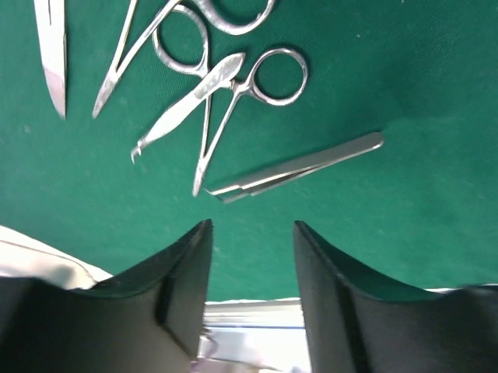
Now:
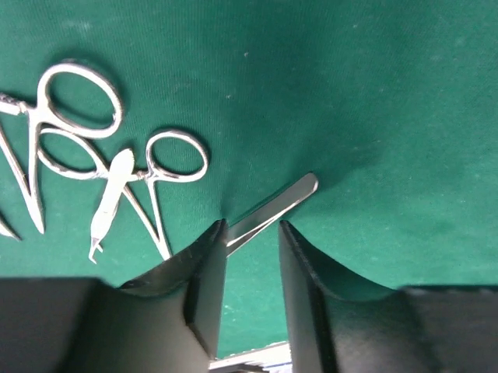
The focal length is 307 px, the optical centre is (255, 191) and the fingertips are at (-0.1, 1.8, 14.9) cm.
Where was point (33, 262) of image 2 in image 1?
[61, 144]
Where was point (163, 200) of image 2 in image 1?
[234, 118]
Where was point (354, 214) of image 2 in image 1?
[390, 181]
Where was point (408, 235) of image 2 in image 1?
[422, 216]
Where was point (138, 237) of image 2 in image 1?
[184, 149]
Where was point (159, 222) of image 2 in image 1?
[216, 139]
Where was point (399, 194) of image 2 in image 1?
[439, 174]
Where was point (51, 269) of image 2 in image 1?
[75, 157]
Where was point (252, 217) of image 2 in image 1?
[301, 161]
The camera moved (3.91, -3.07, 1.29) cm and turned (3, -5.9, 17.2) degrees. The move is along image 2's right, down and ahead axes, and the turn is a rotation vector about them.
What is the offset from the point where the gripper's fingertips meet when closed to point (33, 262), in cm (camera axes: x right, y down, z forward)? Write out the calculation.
Same point in image 1: (61, 144)
Lens distortion: small
Without the rotation = (61, 144) rotated by (-3, 5.9, -17.2) degrees = (100, 214)
Parallax in x = 100 - 33 = 67 px
Pixels from centre = 100 - 255 = -155 px
Depth = (focal length × move right - pixels from centre × move ahead) / parallax = (307 × 3.91 - (-155) × 1.29) / 67 = (1200.37 - (-199.95)) / 67 = 1400.32 / 67 = 20.9 cm
Right of the camera ≈ -15.3 cm
Down from the camera ≈ 4.9 cm
From the fingertips = (right, down, depth) - fingertips = (-15.3, 4.9, 20.9) - (-0.1, 1.8, 14.9) = (-15.2, 3.1, 6.0) cm
Would the fingertips close on that exact spot? no
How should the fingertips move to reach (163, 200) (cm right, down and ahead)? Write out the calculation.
Same point in image 1: (234, 118)
Lens distortion: small
Without the rotation = (234, 118) rotated by (-3, 5.9, -17.2) degrees = (247, 140)
Parallax in x = 247 - 163 = 84 px
Pixels from centre = 247 - 255 = -8 px
Depth = (focal length × move right - pixels from centre × move ahead) / parallax = (307 × 3.91 - (-8) × 1.29) / 84 = (1200.37 - (-10.32)) / 84 = 1210.69 / 84 = 14.4 cm
Right of the camera = (x - centre x) × depth / focal length = (163 - 255) × 14.4 / 307 = -4.3 cm
Down from the camera = (y - centre y) × depth / focal length = (200 - 191) × 14.4 / 307 = 0.4 cm
From the fingertips = (right, down, depth) - fingertips = (-4.3, 0.4, 14.4) - (-0.1, 1.8, 14.9) = (-4.2, -1.4, -0.5) cm
Would the fingertips close on that exact spot? maybe
